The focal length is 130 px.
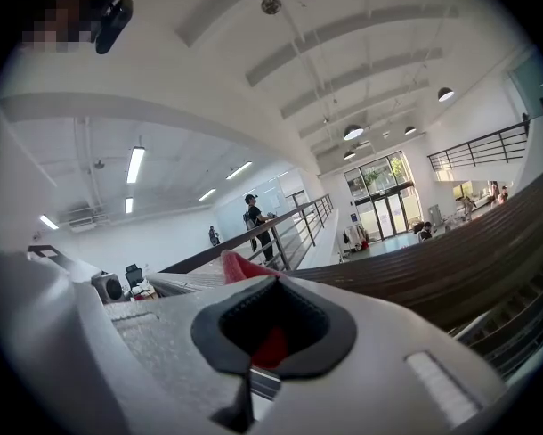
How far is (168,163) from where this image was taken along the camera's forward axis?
3.302 metres

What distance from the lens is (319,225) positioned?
3.702m

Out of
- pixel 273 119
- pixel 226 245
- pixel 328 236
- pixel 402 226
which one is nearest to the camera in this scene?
pixel 226 245

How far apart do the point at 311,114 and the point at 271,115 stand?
1640 mm

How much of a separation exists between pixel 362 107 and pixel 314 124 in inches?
68.12

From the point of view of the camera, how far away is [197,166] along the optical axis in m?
4.110

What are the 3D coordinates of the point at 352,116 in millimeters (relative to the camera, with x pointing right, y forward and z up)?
(2885, 3634, 3640)

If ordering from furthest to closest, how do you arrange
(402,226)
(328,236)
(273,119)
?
(402,226)
(328,236)
(273,119)

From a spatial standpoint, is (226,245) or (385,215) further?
(385,215)

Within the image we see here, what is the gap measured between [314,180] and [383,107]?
4113 millimetres

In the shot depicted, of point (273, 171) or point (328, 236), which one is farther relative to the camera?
point (273, 171)

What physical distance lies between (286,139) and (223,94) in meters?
1.869

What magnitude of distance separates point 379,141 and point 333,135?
1.949 metres

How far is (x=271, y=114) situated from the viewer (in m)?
2.573

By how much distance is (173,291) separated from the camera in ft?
0.903

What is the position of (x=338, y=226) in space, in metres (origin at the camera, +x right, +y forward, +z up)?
(3.586, 6.701, -0.527)

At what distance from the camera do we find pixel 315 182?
5.512 metres

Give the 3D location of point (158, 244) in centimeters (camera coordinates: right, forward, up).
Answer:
(-447.1, 442.5, -111.0)

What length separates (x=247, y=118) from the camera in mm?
1588

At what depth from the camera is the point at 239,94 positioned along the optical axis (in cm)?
159.8

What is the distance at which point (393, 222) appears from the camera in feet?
17.848

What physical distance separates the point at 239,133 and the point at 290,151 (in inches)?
69.97
